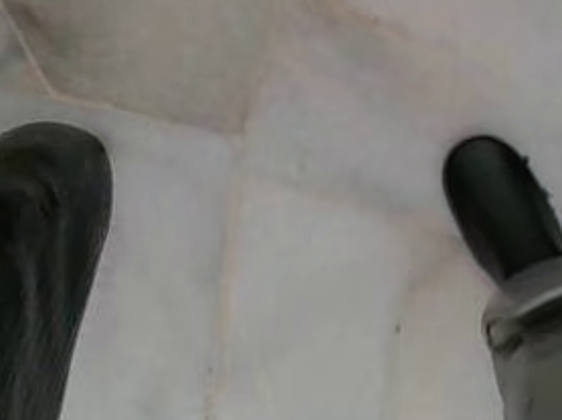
**What's the depth to the point at <87, 213>?
A) 4 inches
B) 8 inches
C) 11 inches
D) 5 inches**
A

**If I'm looking through this camera, how far away is the point at <249, 200>?
A) 39 inches
B) 26 inches**
B

**Find out if the point at <520, 158> is farther than 20 inches from the camera
A) Yes
B) No**
A

**How distant is the point at <249, 200> from the point at <474, 295>?
A) 16 inches
B) 34 inches
C) 8 inches**
C

**Say the depth of the point at <474, 295>.
A) 25 inches
B) 47 inches**
A

**Distance of the point at <334, 156> from the lens?
A) 18 inches
B) 36 inches
C) 52 inches
D) 26 inches**
D

**Say the depth of the point at <233, 334>.
A) 27 inches
B) 44 inches
C) 71 inches
D) 116 inches**
A

**Give me the range from the camera to the point at <538, 71>.
A) 7 inches
B) 14 inches
C) 25 inches
D) 45 inches**
C

